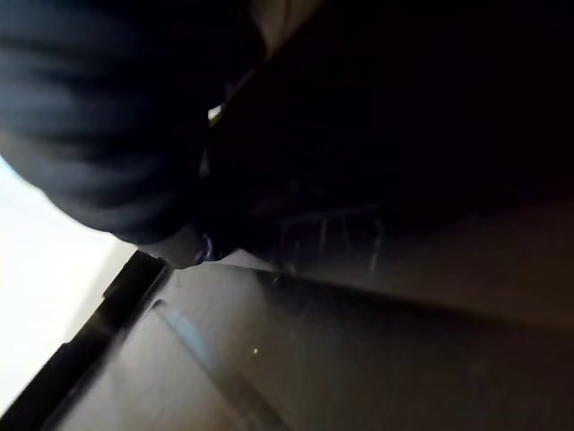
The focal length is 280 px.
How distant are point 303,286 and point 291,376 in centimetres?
2.1

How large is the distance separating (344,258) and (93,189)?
0.190ft

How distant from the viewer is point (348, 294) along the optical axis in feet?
0.199

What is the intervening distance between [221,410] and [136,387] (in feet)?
0.166

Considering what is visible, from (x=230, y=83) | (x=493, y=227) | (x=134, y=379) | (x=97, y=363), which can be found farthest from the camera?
(x=97, y=363)

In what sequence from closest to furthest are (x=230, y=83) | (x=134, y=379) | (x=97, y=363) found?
1. (x=230, y=83)
2. (x=134, y=379)
3. (x=97, y=363)

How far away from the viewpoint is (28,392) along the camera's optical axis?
14.1cm

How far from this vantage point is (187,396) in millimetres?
79

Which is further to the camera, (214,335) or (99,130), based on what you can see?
(214,335)

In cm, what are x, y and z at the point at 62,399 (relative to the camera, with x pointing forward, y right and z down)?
(14.8, -11.1, 8.9)

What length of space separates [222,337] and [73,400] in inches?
4.33

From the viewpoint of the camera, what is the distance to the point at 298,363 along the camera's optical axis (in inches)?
2.36

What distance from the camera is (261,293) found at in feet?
0.268

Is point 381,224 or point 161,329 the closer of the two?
point 381,224

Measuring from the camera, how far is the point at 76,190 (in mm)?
61

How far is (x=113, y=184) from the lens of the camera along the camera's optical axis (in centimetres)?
6.2

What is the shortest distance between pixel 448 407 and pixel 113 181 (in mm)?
71

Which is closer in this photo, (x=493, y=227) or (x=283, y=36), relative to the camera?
(x=493, y=227)

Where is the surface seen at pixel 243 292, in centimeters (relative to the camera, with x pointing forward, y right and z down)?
(8.8, -0.9, 2.0)

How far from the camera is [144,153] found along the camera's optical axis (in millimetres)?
61

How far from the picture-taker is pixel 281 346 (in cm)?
6.6

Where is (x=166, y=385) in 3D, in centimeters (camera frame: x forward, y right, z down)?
(8.9, -3.3, 4.9)

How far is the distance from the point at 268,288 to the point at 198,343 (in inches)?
1.17
